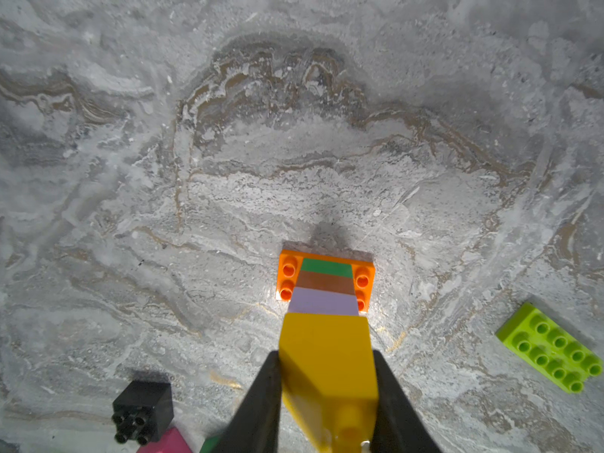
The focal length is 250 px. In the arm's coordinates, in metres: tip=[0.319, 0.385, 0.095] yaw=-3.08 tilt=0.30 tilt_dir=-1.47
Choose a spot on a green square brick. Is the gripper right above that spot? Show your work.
Green square brick: pixel (530, 334)
Going straight down, the gripper lands at: (328, 366)
Gap right in the picture ≈ 0.137 m
Gap up in the picture ≈ -0.033 m, ignoring height (the point only appears above the landing spot because of the viewpoint)
Picture right, in the arm's axes = (cos(yaw), sin(yaw)) = (cos(-3.08), sin(-3.08)) = (-0.998, -0.062)
Picture up, in the arm's axes = (-sin(yaw), cos(yaw)) = (0.062, -0.998)
Move = gap right · picture right + gap up · picture up = 0.137 · (-0.998, -0.062) + (-0.033) · (0.062, -0.998) = (-0.139, 0.024) m
New position = tip + move = (0.319, 0.385) + (-0.139, 0.024) = (0.180, 0.409) m
Length of the move = √((-0.139)² + 0.024²) = 0.141 m
Lined up (within 0.02 m)? 0.141 ≥ 0.02, so no
